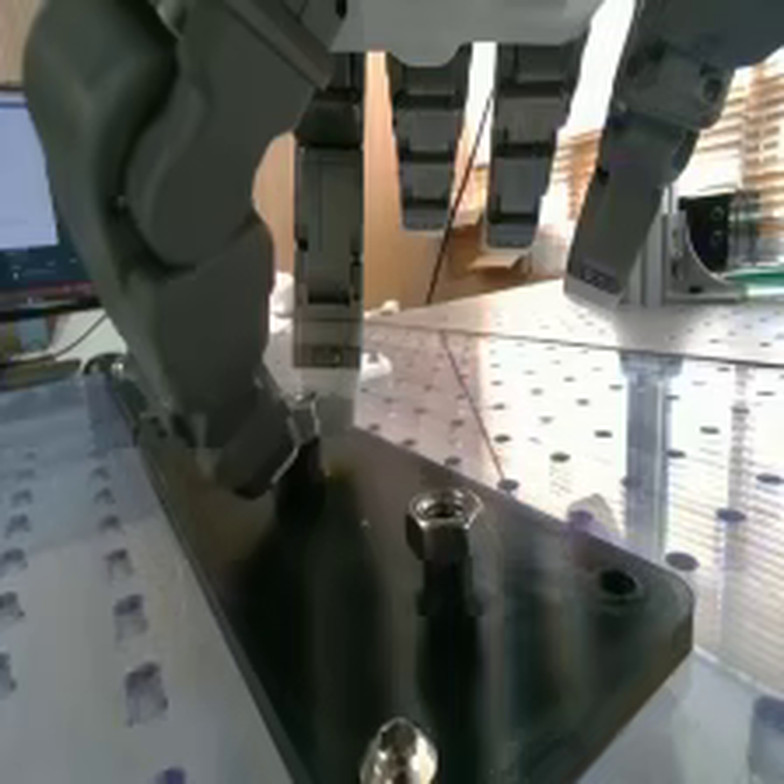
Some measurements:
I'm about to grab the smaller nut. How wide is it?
1 centimeter

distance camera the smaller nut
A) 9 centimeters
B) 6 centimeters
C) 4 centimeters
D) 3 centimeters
A)

